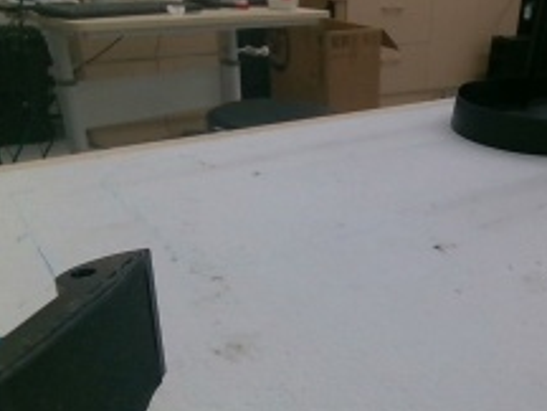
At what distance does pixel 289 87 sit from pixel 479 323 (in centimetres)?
252.1

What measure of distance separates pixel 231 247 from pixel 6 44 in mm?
2395

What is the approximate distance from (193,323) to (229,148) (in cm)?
24.0

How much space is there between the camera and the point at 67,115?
1.867m

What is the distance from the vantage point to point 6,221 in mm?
337

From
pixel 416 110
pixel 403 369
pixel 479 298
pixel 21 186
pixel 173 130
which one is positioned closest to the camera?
pixel 403 369

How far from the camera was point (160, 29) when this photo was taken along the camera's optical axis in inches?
59.95

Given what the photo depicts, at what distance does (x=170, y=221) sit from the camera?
1.078 ft

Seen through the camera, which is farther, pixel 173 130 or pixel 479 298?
pixel 173 130

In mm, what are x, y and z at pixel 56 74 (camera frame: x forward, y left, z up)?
(1817, 639, 389)

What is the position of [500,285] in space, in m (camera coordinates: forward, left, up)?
(0.247, -0.107, -0.038)

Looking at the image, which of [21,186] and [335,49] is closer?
[21,186]

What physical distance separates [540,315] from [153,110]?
1.994m

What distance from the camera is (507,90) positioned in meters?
0.562

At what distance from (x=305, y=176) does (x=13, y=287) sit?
0.636 ft

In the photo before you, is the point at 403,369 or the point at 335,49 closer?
the point at 403,369

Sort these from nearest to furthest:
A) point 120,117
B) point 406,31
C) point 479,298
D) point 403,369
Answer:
point 403,369, point 479,298, point 120,117, point 406,31

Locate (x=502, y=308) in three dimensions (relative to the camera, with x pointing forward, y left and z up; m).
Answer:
(0.229, -0.101, -0.045)

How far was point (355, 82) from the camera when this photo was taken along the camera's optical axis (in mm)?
2425

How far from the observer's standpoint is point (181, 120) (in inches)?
86.01

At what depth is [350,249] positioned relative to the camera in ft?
0.939

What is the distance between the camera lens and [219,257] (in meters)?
0.285

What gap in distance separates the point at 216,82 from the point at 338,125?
1764 millimetres
